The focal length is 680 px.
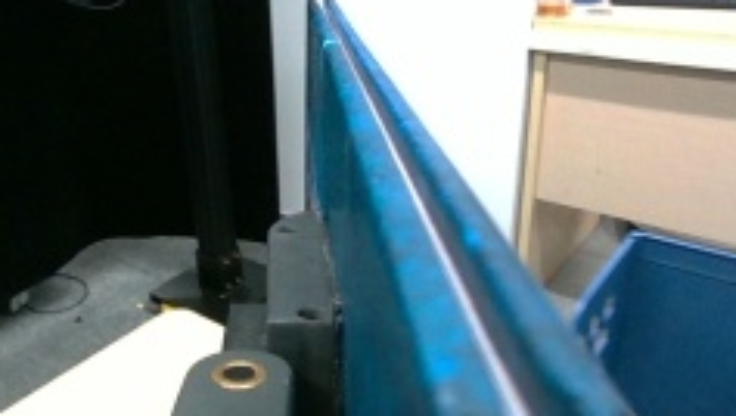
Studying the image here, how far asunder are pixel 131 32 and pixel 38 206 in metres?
0.500

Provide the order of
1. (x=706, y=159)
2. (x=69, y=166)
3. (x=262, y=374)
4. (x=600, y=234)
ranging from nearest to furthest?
(x=262, y=374) → (x=706, y=159) → (x=69, y=166) → (x=600, y=234)

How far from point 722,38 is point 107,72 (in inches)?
52.91

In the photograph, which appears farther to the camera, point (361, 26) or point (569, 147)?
point (361, 26)

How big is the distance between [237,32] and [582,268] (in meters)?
1.143

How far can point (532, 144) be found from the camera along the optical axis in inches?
62.16

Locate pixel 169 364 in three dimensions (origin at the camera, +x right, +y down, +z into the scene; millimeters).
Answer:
(-204, 160, 667)

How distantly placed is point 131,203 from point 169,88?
1.252ft

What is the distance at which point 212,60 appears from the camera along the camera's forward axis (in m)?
1.599

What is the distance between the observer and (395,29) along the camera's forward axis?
1640mm

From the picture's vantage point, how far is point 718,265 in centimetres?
31.9

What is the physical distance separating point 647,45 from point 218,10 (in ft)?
2.981

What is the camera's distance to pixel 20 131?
4.986 ft

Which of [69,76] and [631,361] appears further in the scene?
[69,76]

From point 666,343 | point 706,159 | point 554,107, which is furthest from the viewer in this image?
point 554,107

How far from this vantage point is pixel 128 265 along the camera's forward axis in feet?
6.634

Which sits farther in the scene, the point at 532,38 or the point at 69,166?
the point at 69,166

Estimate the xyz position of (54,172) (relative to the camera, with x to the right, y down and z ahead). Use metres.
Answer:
(-0.797, -0.092, 1.637)

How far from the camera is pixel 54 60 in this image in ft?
5.033

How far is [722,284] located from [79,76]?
5.237 feet

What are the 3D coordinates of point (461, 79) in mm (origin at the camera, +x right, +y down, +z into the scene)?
(208, -297, 1595)

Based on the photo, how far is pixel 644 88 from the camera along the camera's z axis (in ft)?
4.595

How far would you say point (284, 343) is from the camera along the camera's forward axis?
0.088 metres
